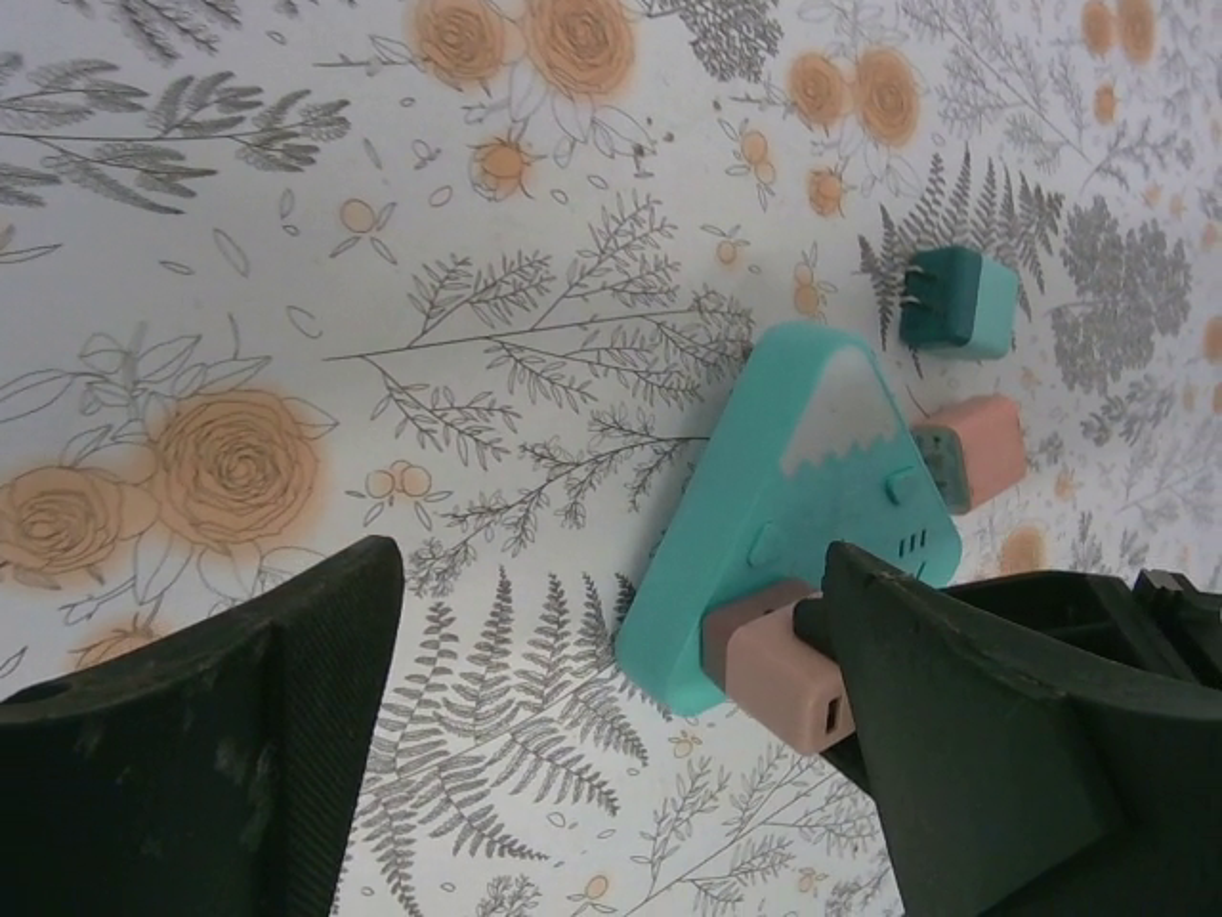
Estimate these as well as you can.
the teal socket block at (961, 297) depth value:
30.6cm.
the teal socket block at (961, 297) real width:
5.0cm.
